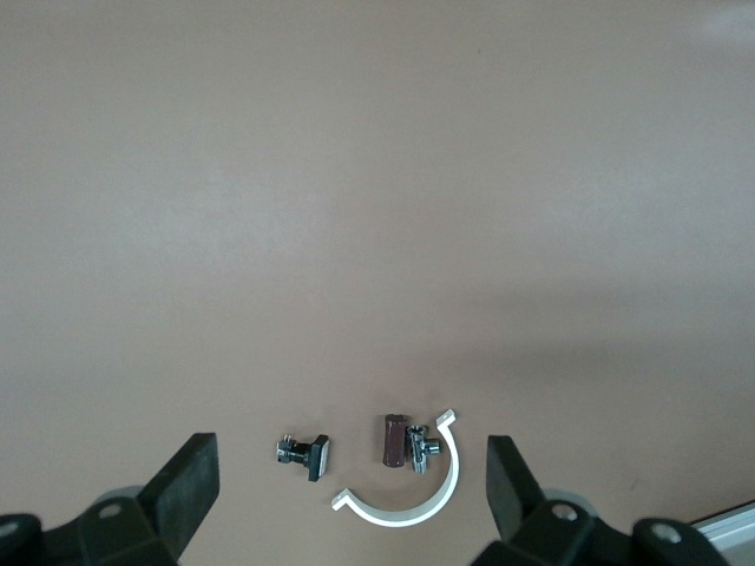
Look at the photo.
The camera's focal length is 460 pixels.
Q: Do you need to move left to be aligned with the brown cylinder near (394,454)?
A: No.
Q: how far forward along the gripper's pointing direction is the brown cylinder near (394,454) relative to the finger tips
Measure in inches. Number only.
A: 15.7
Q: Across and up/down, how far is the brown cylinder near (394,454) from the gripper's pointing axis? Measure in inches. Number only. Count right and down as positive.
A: (1.0, 7.3)
